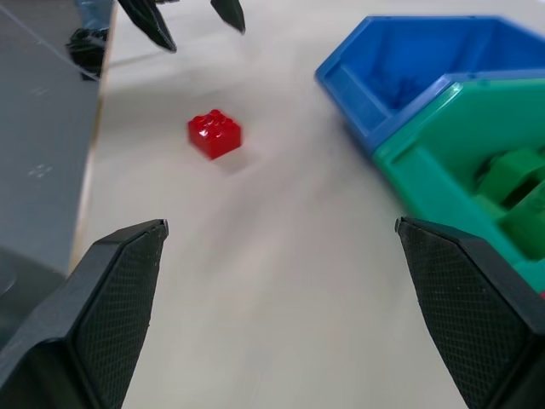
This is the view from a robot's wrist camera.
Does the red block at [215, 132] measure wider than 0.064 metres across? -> No
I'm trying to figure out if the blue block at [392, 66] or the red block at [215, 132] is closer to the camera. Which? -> red block
